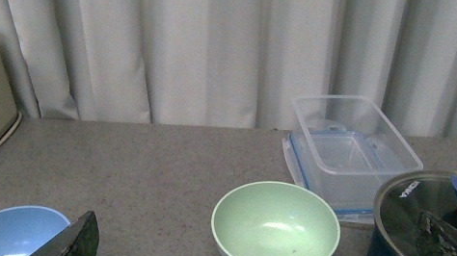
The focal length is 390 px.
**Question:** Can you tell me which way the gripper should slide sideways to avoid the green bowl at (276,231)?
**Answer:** left

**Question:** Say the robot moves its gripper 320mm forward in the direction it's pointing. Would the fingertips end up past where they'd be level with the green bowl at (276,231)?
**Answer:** yes

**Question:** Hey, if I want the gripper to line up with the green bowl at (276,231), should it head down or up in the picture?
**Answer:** down

